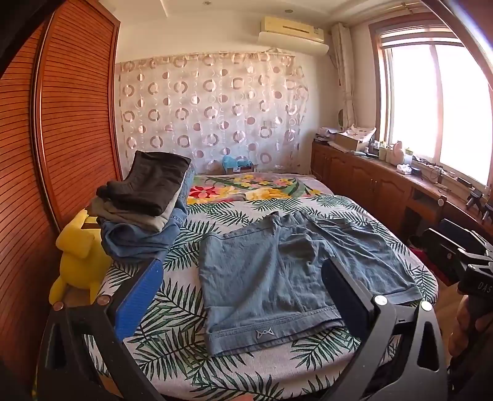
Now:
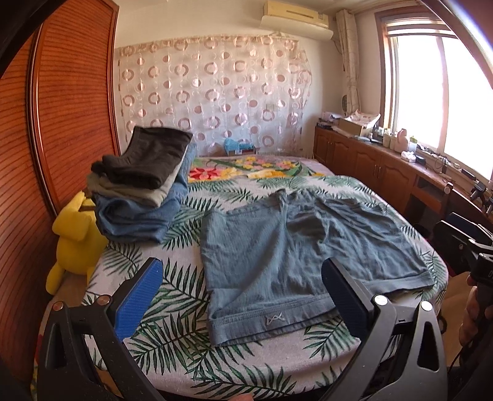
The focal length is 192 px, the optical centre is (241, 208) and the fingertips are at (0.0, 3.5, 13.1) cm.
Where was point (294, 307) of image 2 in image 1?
[282, 323]
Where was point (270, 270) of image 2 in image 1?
[262, 290]
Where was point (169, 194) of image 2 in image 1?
[169, 219]
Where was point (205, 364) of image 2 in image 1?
[202, 371]
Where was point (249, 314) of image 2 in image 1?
[241, 329]
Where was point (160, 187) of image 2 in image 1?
[161, 214]
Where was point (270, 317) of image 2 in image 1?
[261, 332]
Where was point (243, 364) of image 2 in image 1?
[236, 372]
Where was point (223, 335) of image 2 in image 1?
[218, 347]
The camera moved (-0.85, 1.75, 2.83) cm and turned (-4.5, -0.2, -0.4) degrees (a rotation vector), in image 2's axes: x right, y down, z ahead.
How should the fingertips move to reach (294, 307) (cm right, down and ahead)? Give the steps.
In image 1: (282, 323)
Lens distortion: significant, but it mostly cancels in the depth
Corrected for the turn = (282, 323) rotated by (4.5, 0.2, 0.4) degrees = (280, 304)
Disparity in x = 280 − 294 = -14 px
Pixels from centre = 280 − 241 = 39 px
Depth = (focal length × move right − pixels from centre × move ahead) / disparity = (192 × (-0.85) − 39 × 2.83) / (-14) = (-163.2 − 110.37) / (-14) = -273.57 / (-14) = 19.5 cm
Right of the camera ≈ 6.1 cm
Down from the camera ≈ 11.4 cm
From the fingertips = (right, down, depth) − fingertips = (6.1, 11.4, 19.5) − (0.0, 3.5, 13.1) = (6.1, 7.9, 6.4) cm
Between the fingers? no
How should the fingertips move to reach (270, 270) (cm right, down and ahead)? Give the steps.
In image 1: (262, 290)
Lens distortion: small
Corrected for the turn = (262, 290) rotated by (4.5, 0.2, 0.4) degrees = (262, 273)
Disparity in x = 262 − 270 = -8 px, too small to triangulate
Depth by eye ≈ 24.8 cm
Right of the camera ≈ 4.0 cm
Down from the camera ≈ 8.4 cm
From the fingertips = (right, down, depth) − fingertips = (4.0, 8.4, 24.8) − (0.0, 3.5, 13.1) = (4.0, 4.9, 11.7) cm
Between the fingers? no
